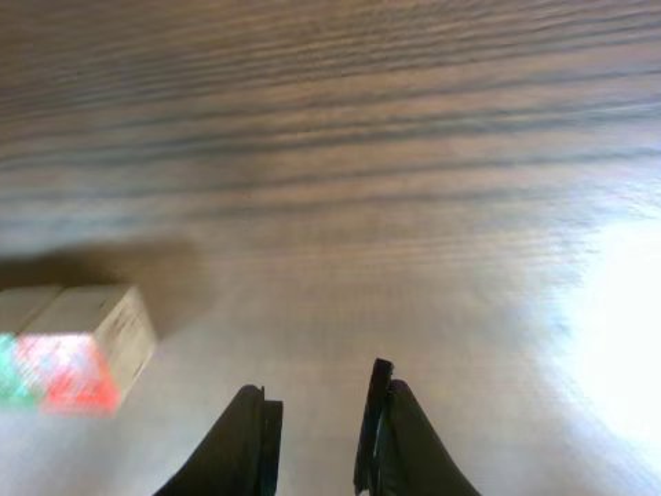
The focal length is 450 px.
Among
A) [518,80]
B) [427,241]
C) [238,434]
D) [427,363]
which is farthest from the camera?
[427,363]

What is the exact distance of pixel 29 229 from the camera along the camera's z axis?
0.492ft

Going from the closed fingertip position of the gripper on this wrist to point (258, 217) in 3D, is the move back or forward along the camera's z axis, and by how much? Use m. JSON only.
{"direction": "forward", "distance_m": 0.045}

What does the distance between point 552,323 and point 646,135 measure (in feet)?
0.20

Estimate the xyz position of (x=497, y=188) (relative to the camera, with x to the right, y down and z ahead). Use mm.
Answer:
(46, -17, 128)

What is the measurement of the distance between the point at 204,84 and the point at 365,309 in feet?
0.28

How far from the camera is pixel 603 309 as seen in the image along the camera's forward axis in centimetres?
14.4

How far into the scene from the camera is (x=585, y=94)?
0.12 m

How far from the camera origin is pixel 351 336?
159 millimetres

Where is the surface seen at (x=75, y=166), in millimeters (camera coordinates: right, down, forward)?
(-82, -26, 136)

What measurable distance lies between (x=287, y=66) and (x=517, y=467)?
0.17 m

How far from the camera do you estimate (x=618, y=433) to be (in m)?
0.17

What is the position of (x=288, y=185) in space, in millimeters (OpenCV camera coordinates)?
(-13, -19, 133)

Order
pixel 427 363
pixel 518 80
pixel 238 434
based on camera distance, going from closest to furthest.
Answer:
pixel 238 434, pixel 518 80, pixel 427 363

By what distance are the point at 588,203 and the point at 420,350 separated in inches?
2.73

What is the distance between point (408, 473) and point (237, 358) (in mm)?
118

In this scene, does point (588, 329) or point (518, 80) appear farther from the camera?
point (588, 329)

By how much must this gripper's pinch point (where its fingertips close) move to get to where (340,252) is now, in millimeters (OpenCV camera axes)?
(11, -33, 48)

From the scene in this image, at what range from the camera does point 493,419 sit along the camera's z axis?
17.1 centimetres

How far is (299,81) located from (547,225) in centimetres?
8.0

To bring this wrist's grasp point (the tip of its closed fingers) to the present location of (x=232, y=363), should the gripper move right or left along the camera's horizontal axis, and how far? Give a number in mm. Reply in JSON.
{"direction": "left", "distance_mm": 30}

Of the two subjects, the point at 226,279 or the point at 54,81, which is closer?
the point at 54,81

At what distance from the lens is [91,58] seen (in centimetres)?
12.0

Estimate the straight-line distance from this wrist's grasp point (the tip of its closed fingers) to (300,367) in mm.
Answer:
74

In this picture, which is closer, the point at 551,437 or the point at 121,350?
the point at 121,350

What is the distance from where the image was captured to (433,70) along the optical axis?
115 mm

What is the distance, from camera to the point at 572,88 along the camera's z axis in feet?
0.38
